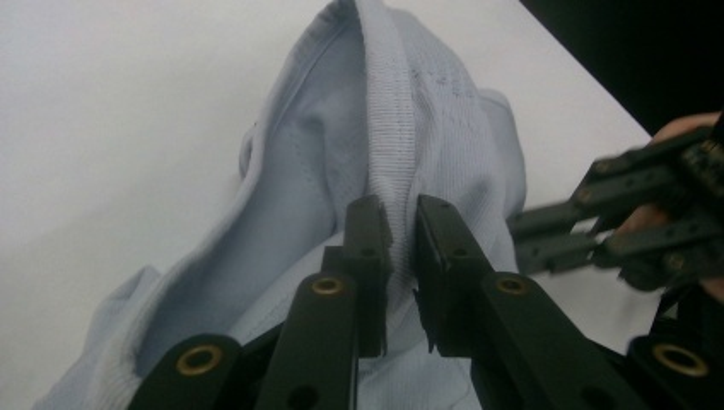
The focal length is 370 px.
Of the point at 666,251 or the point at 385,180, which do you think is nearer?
the point at 385,180

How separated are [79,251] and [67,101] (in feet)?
0.29

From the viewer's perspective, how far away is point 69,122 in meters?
0.20

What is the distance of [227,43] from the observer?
26.2 cm

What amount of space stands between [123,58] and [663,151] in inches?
12.15

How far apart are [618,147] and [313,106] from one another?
0.40 meters

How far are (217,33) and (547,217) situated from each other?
24.6 cm

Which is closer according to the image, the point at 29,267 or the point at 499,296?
the point at 499,296

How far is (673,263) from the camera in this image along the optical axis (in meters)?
0.16

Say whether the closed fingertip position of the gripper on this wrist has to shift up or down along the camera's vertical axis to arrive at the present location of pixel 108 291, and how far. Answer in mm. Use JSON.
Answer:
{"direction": "down", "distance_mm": 33}

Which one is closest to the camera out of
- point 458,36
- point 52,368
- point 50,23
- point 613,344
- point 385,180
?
point 385,180

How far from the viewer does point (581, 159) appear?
1.228 feet

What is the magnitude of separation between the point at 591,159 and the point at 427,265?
0.37 metres

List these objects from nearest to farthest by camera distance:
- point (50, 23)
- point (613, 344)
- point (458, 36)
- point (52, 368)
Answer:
point (52, 368), point (50, 23), point (613, 344), point (458, 36)

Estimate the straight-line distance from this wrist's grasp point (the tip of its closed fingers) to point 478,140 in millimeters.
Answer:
48

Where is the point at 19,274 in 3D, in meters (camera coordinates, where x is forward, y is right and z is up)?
(0.163, -0.152, -0.030)

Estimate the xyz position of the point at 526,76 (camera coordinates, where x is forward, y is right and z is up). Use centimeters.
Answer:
(40.1, 17.9, 14.1)

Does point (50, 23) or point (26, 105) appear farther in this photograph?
point (50, 23)

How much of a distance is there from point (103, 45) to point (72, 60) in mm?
21

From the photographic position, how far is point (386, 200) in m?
0.11

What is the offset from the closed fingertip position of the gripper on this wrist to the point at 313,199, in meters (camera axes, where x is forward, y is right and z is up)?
(0.064, -0.033, 0.010)

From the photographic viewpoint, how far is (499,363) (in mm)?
64

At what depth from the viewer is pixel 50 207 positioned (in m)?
0.18

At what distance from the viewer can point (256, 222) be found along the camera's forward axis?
0.17 m

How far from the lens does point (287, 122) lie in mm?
177

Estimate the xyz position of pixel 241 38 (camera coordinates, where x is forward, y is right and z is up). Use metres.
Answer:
(0.269, -0.088, 0.122)

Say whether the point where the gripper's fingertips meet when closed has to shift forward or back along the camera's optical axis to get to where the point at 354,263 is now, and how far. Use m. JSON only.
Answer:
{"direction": "back", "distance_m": 0.035}
